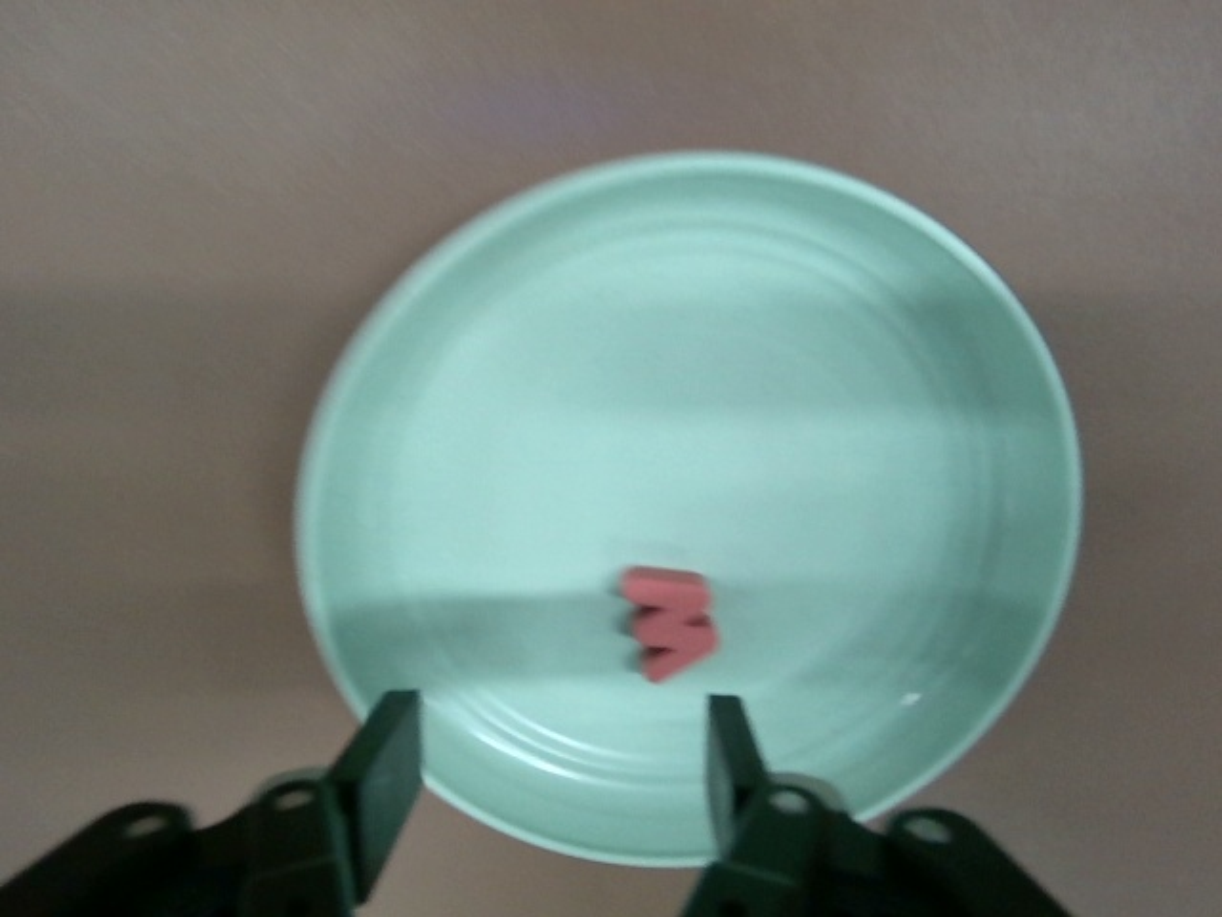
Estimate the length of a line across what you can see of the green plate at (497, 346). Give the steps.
Physical size ≈ 19.4 cm
Opposite edges: (308, 614), (1066, 396)
Size in pixels = √((1066 - 308)² + (614 - 396)²) = 789 px
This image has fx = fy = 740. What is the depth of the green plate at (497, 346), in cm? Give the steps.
Distance from the camera = focal length · physical size / size in pixels = 740 · 19.4 / 789 = 18.2 cm
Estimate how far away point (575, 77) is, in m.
0.174
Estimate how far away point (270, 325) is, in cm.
18.9
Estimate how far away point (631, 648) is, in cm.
21.8
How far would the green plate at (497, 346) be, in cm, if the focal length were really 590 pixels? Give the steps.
Distance from the camera = focal length · physical size / size in pixels = 590 · 19.4 / 789 = 14.5 cm
